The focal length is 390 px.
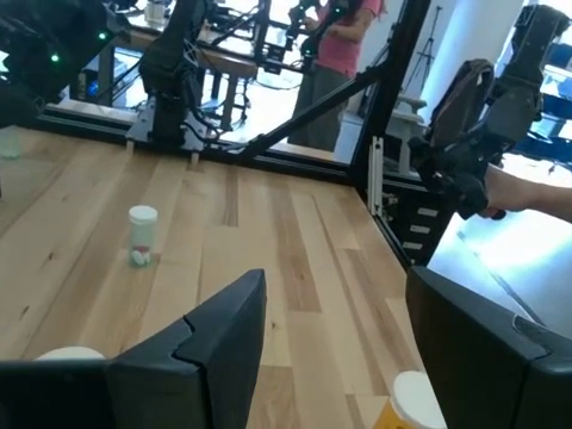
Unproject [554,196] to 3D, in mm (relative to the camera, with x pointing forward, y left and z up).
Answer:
(499, -359, 25)

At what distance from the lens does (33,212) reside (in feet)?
1.475

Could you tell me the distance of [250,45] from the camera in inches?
87.79

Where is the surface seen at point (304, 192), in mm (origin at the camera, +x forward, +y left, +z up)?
(685, -33, 39)

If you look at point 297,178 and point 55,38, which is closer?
point 55,38

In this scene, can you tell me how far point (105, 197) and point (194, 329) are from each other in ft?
1.637

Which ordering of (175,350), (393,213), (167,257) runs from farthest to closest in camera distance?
(393,213) → (167,257) → (175,350)

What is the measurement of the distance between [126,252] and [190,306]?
4.22 inches

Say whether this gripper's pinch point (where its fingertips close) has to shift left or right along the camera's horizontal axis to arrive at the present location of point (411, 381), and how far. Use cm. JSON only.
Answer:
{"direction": "right", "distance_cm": 7.6}

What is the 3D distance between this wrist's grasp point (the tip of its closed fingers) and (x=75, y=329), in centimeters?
29.7

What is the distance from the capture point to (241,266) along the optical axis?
0.455 meters

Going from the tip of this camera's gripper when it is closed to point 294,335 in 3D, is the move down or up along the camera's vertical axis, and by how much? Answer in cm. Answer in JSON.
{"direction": "down", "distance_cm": 9.8}

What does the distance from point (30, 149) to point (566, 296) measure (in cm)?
300.2

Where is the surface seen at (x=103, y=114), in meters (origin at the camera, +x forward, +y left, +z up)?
(0.734, 0.342, 0.186)

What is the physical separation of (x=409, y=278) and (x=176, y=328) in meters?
0.062

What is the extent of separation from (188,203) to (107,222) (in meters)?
0.116

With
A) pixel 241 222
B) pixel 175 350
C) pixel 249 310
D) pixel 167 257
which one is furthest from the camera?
pixel 241 222

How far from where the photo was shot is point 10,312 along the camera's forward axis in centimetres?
32.4

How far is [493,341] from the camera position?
2.51 inches

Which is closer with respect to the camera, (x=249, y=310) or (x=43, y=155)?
(x=249, y=310)

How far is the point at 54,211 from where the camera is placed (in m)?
0.459

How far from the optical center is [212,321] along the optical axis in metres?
0.073

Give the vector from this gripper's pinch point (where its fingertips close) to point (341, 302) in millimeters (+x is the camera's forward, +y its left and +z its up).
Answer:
(331, -49, -80)

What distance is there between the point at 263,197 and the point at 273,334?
0.297 metres

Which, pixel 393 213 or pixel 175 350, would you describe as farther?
pixel 393 213

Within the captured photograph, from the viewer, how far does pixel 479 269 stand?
250.5 centimetres

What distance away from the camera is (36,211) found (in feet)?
1.479
